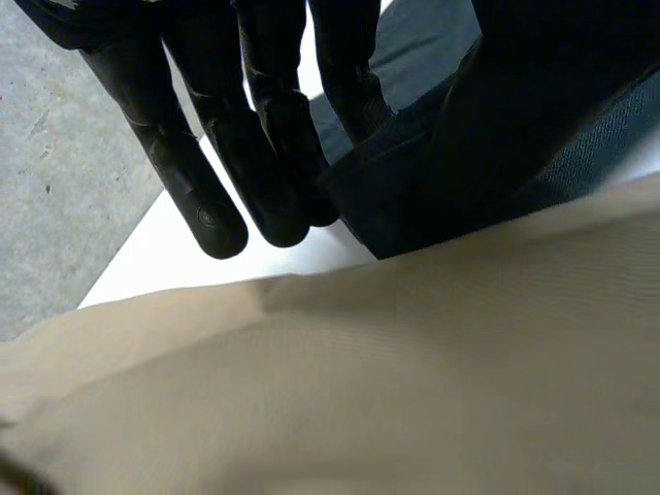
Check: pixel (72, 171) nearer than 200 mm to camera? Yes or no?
no
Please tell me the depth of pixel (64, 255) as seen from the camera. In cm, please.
~47.5 cm
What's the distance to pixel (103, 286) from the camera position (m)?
~0.465 m
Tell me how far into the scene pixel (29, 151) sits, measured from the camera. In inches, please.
~17.2 in
